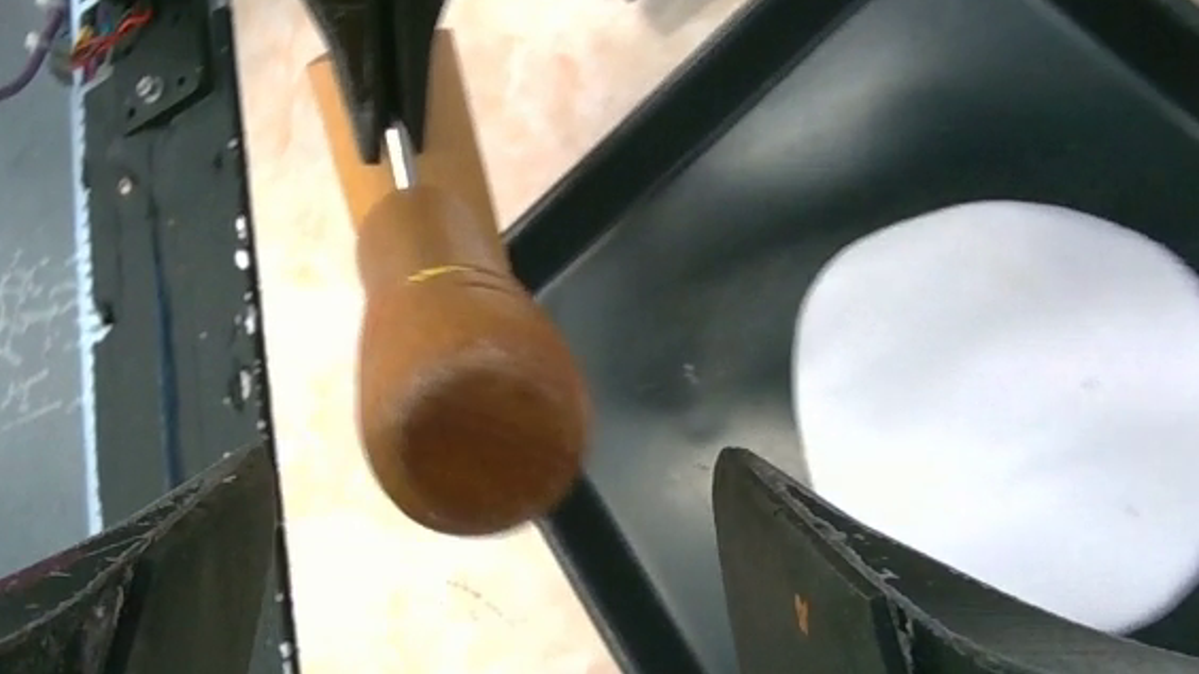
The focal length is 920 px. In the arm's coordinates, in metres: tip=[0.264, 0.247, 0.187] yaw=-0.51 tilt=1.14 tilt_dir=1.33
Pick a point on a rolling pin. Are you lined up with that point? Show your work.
Rolling pin: pixel (470, 392)
Spot straight below the gripper: (771, 502)
Offset right in the picture ≈ 0.026 m (measured parallel to the ground, though from here the point appears left of the landing spot)
Offset up in the picture ≈ 0.004 m
Picture right, in the arm's axes = (cos(yaw), sin(yaw)) = (cos(-0.51), sin(-0.51)) = (0.873, -0.488)
Picture up, in the arm's axes = (-sin(yaw), cos(yaw)) = (0.488, 0.873)
Move = offset right * picture right + offset up * picture up = 0.026 * (0.873, -0.488) + 0.004 * (0.488, 0.873) = (0.025, -0.009) m
Target = tip + move = (0.264, 0.247) + (0.025, -0.009) = (0.289, 0.238) m
Length of the move = sqrt(0.025^2 + (-0.009)^2) = 0.027 m
Lined up (within 0.02 m)? 0.027 >= 0.02, so no
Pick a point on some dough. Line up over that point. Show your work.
Dough: pixel (1027, 396)
Spot straight below the gripper: (771, 502)
Offset right in the picture ≈ 0.076 m
Offset up in the picture ≈ 0.028 m
Picture right, in the arm's axes = (cos(yaw), sin(yaw)) = (cos(-0.51), sin(-0.51)) = (0.873, -0.488)
Picture up, in the arm's axes = (-sin(yaw), cos(yaw)) = (0.488, 0.873)
Move = offset right * picture right + offset up * picture up = 0.076 * (0.873, -0.488) + 0.028 * (0.488, 0.873) = (0.080, -0.013) m
Target = tip + move = (0.264, 0.247) + (0.080, -0.013) = (0.344, 0.234) m
Length of the move = sqrt(0.080^2 + (-0.013)^2) = 0.081 m
Already lined up (within 0.02 m)? 0.081 >= 0.02, so no
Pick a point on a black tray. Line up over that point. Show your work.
Black tray: pixel (966, 60)
Spot straight below the gripper: (771, 502)
Offset right in the picture ≈ 0.070 m
Offset up in the picture ≈ 0.137 m
Picture right, in the arm's axes = (cos(yaw), sin(yaw)) = (cos(-0.51), sin(-0.51)) = (0.873, -0.488)
Picture up, in the arm's axes = (-sin(yaw), cos(yaw)) = (0.488, 0.873)
Move = offset right * picture right + offset up * picture up = 0.070 * (0.873, -0.488) + 0.137 * (0.488, 0.873) = (0.128, 0.085) m
Target = tip + move = (0.264, 0.247) + (0.128, 0.085) = (0.392, 0.332) m
Length of the move = sqrt(0.128^2 + 0.085^2) = 0.154 m
Already lined up (within 0.02 m)? 0.154 >= 0.02, so no
